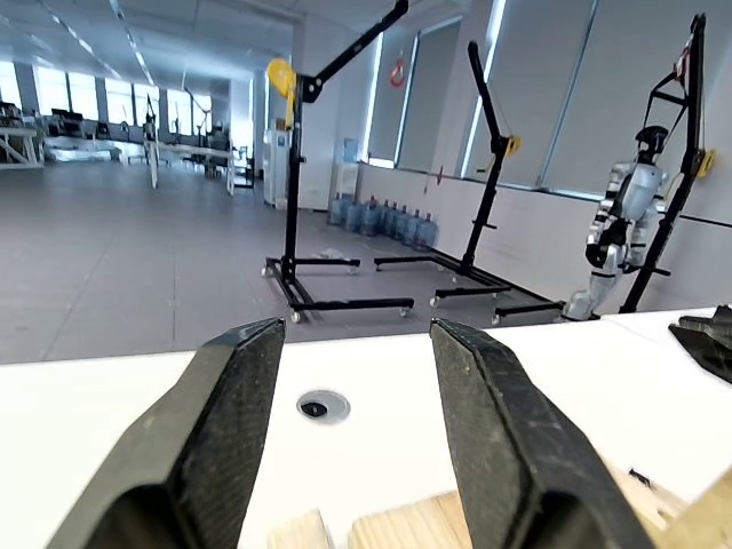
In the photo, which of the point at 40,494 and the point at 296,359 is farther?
the point at 296,359

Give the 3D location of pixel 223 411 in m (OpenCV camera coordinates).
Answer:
(-0.026, 0.021, 0.064)

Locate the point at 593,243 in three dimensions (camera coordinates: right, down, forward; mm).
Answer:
(1082, -267, 1662)

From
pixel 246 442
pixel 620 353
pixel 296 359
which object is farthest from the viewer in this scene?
pixel 620 353

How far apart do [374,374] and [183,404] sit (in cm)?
37.8

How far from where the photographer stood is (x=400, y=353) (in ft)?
1.57

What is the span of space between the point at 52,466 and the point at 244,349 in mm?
300

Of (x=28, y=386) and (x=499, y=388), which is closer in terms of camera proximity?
(x=499, y=388)

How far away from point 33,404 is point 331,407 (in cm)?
26.5

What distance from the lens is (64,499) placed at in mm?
236

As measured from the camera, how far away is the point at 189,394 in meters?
0.06

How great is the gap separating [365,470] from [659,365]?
558 mm

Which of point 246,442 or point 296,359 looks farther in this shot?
point 296,359

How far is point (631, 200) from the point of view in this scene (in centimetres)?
155.7

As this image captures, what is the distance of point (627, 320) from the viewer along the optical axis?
0.75 meters

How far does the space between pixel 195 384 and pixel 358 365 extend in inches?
15.08

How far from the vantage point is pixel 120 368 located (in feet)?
1.20

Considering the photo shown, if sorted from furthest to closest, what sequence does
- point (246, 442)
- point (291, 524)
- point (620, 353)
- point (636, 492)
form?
point (620, 353)
point (636, 492)
point (291, 524)
point (246, 442)

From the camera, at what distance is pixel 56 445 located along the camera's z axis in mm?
273

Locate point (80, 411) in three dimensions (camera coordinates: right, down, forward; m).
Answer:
(-0.254, 0.100, 0.307)

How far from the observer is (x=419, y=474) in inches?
12.00

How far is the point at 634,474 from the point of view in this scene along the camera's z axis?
33.6cm

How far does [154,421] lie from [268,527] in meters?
0.23
